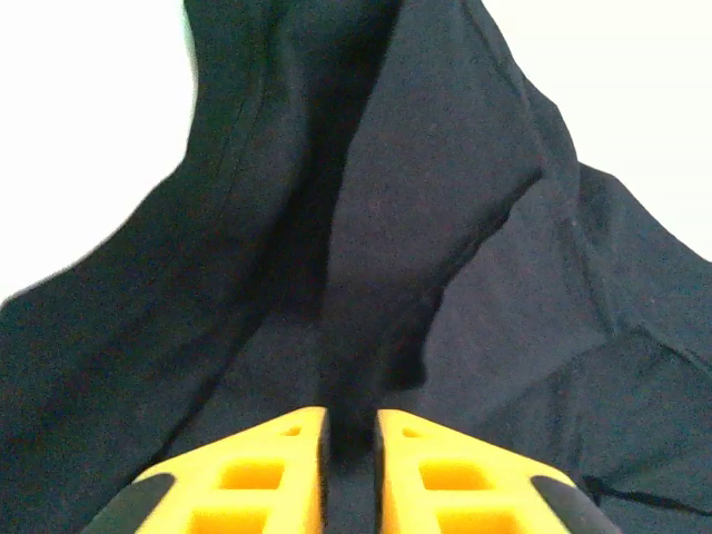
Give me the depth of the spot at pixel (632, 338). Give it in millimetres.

285 millimetres.

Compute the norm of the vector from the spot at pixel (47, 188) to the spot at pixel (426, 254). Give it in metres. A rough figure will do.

0.15 metres.

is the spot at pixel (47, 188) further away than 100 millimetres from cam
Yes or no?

Yes.

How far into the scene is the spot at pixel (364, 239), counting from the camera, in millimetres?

183 millimetres.

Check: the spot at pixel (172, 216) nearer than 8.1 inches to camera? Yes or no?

Yes.

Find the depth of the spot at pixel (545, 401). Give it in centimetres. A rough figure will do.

24 centimetres.

